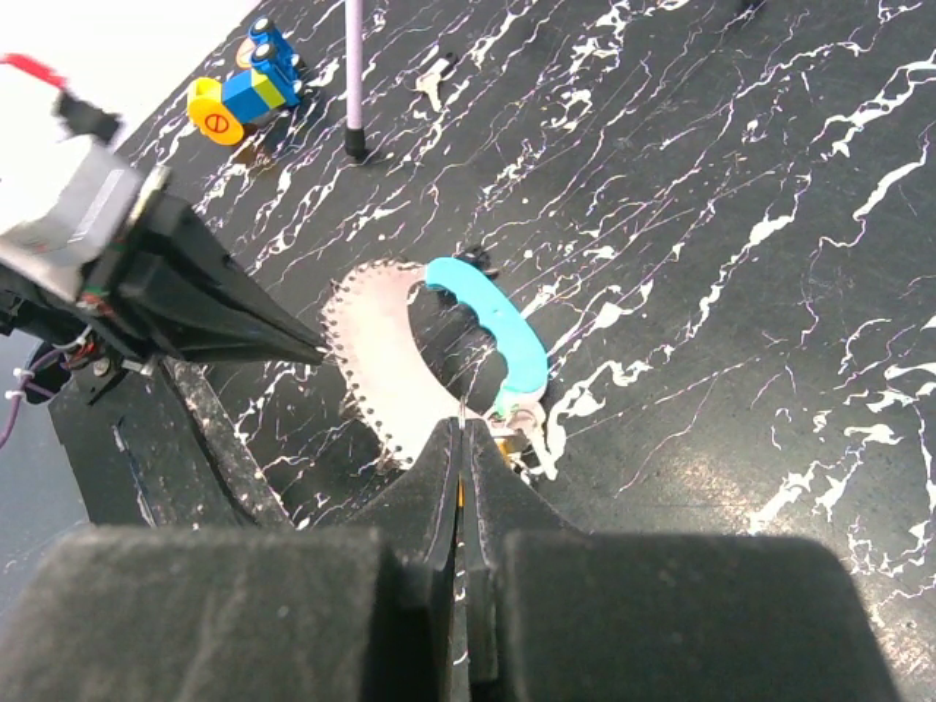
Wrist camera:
Input: Camera-to-blue-and-green plastic grip range?
(A) 37.9 centimeters
(B) 53.1 centimeters
Output: A
Input: How far does the blue-and-green plastic grip sit to either side of the jaws?
(A) right 3.4 centimeters
(B) left 3.4 centimeters
Output: A
